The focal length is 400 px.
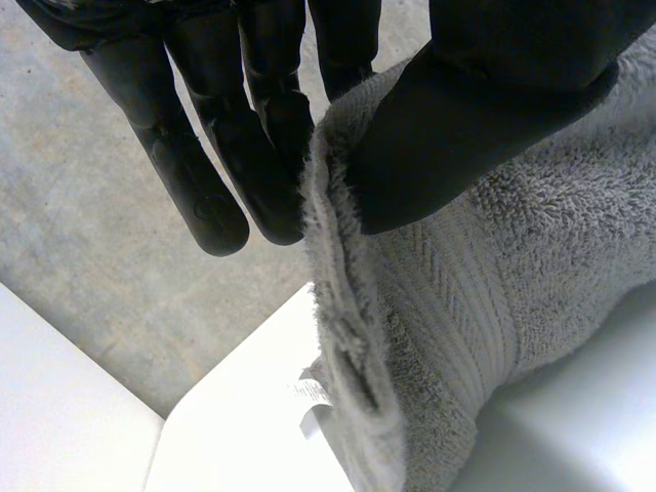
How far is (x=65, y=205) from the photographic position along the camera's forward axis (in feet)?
1.89

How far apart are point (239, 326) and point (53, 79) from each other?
443 mm

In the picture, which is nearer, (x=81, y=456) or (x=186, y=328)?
(x=81, y=456)

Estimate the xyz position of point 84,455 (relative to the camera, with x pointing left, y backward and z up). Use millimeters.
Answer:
(292, -476, -247)

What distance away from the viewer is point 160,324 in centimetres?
63.0

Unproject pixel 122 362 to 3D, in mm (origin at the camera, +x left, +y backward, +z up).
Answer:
(323, -625, -177)

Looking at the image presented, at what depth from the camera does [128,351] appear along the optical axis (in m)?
0.62

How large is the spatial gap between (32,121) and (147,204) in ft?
0.60

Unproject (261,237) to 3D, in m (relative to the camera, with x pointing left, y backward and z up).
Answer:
(0.108, -0.646, 0.019)

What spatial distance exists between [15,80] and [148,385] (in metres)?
0.48

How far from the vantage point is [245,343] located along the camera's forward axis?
649 millimetres

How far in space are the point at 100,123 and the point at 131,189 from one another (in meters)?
0.10

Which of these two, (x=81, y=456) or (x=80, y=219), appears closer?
(x=81, y=456)

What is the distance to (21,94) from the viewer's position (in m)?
0.54

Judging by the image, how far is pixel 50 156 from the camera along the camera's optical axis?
0.56m

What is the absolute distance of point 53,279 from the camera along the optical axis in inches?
23.06

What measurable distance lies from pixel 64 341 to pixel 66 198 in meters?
0.21

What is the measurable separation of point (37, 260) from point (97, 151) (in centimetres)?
18.2

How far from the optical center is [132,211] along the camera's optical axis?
59.7 cm

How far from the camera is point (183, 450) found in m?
0.52
